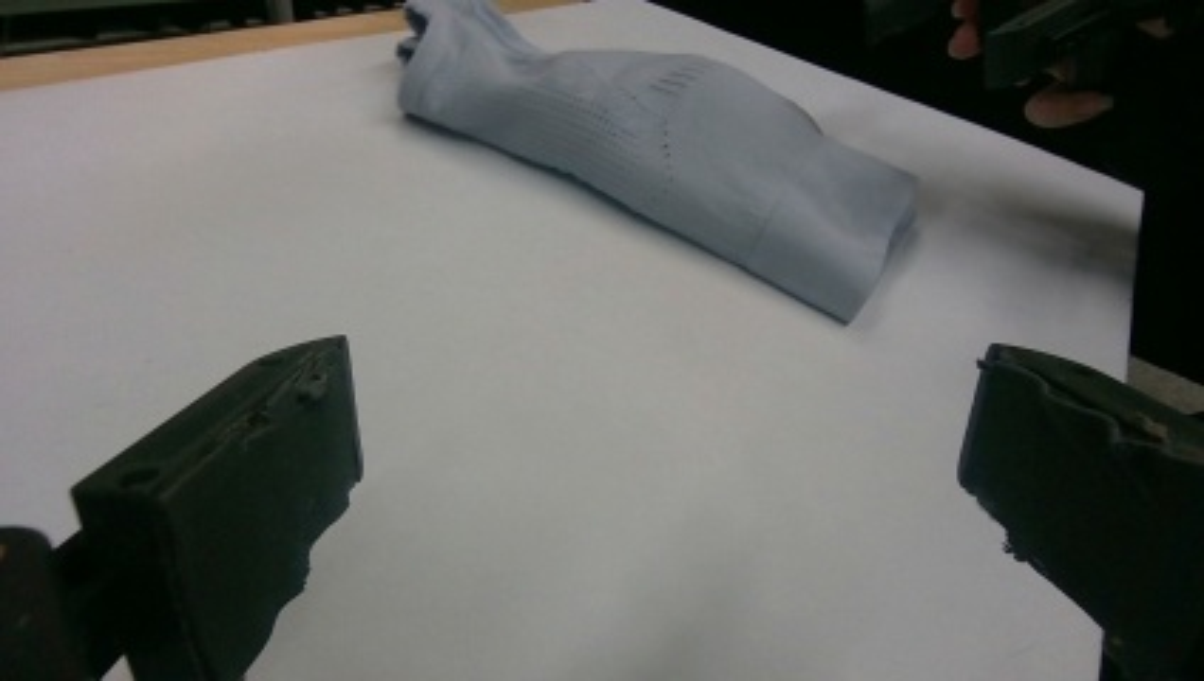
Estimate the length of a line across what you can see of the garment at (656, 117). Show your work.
Real size ~ 8.8 cm
Edge pixels: (616, 203), (686, 54)
Size in the image = sqrt((686 - 616)**2 + (203 - 54)**2) = 165 px
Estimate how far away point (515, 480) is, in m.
0.189
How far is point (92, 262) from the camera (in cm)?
22.8
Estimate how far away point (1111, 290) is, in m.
0.342
